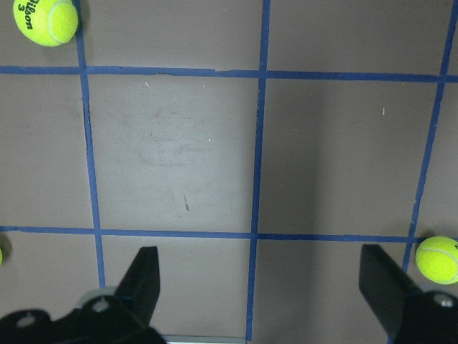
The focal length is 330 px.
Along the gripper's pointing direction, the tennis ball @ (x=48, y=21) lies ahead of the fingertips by 24.2 cm.
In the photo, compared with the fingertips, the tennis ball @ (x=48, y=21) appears higher.
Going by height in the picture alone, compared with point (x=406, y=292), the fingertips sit higher.
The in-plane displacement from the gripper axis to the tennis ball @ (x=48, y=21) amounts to 22.3 cm to the left and 15.6 cm up.
